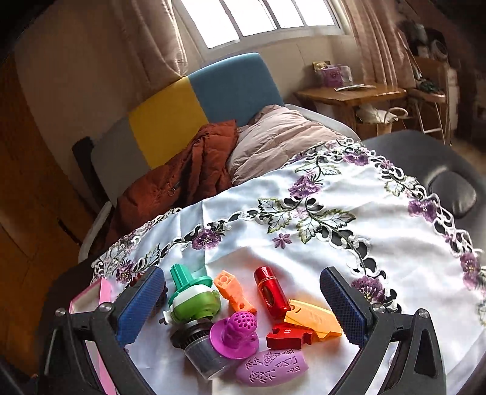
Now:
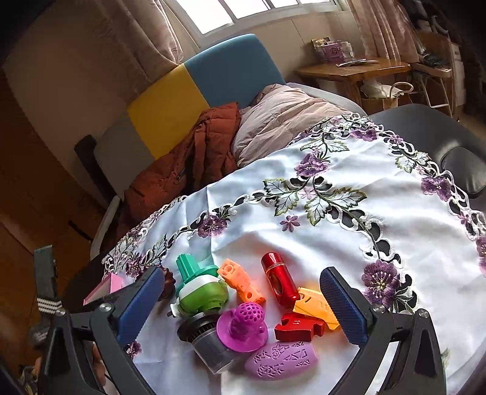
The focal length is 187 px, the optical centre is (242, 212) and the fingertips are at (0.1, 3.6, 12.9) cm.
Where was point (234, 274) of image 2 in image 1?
[229, 285]
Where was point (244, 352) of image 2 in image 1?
[236, 359]
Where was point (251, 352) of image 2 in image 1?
[243, 359]
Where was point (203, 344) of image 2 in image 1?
[196, 351]
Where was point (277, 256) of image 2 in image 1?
[269, 270]
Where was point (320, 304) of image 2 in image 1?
[310, 315]
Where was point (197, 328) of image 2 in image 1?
[191, 334]
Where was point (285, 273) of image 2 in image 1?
[277, 286]
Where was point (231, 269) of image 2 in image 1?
[226, 279]
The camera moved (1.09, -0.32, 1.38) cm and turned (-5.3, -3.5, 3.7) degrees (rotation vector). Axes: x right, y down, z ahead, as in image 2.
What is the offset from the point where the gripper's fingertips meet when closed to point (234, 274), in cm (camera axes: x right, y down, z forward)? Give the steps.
In image 1: (229, 285)
Lens distortion: small
Without the rotation = (229, 285) rotated by (5.3, 3.5, -3.7) degrees = (245, 266)
Disparity in x = 245 − 234 = 11 px
Pixels from centre = 245 − 242 = 3 px
Depth = (focal length × move right − pixels from centre × move ahead) / disparity = (187 × 1.09 − 3 × 1.38) / 11 = (203.83 − 4.14) / 11 = 199.69 / 11 = 18.2 cm
Right of the camera ≈ -0.8 cm
Down from the camera ≈ 6.3 cm
Offset = (right, down, depth) − fingertips = (-0.8, 6.3, 18.2) − (0.1, 3.6, 12.9) = (-0.9, 2.7, 5.3) cm
Between the fingers? no
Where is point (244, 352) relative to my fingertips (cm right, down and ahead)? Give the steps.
In image 1: (236, 359)
Lens distortion: too large to triangulate
Depth ≈ 14.9 cm
Right of the camera ≈ 0.2 cm
Down from the camera ≈ 14.0 cm
Offset = (right, down, depth) − fingertips = (0.2, 14.0, 14.9) − (0.1, 3.6, 12.9) = (0.1, 10.4, 2.0) cm
Between the fingers? no
